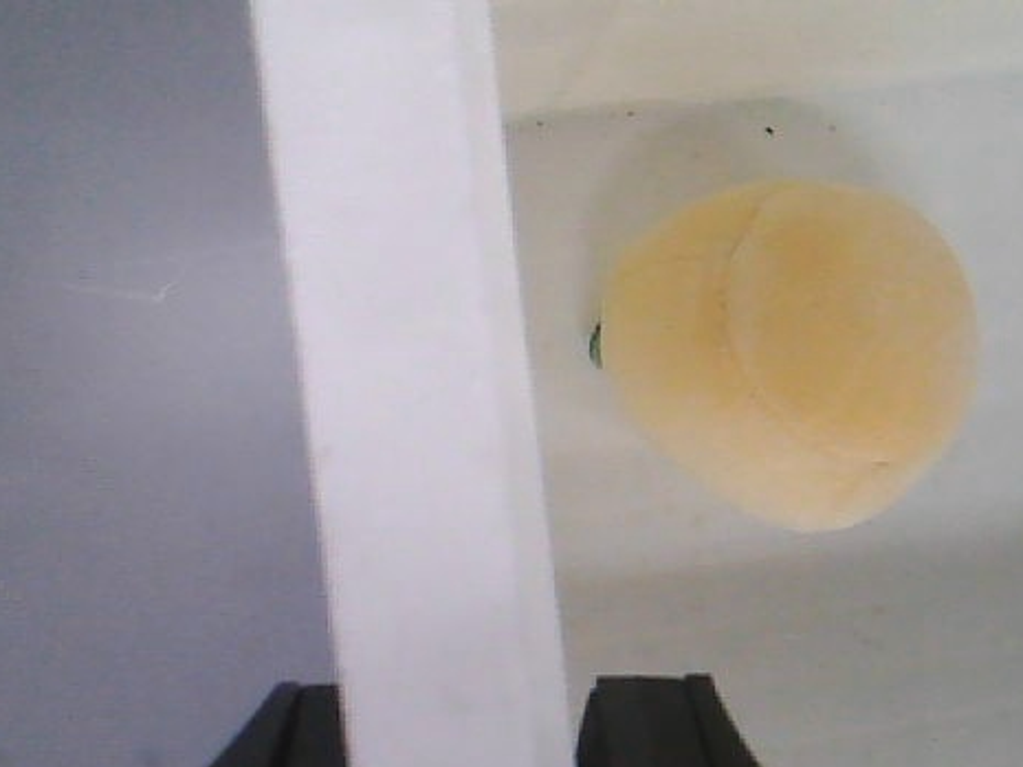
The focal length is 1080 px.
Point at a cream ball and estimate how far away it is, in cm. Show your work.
Location: (793, 354)
Endpoints: (673, 215), (925, 467)
Size in the image = √((925 - 673)² + (467 - 215)²) = 356 px
Actual size ≈ 8.2 cm
Depth = focal length × actual size / size in the image = 1080 × 8.2 / 356 = 24.9 cm
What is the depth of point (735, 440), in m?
0.245
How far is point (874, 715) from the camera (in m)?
0.307
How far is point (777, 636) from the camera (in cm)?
30.1
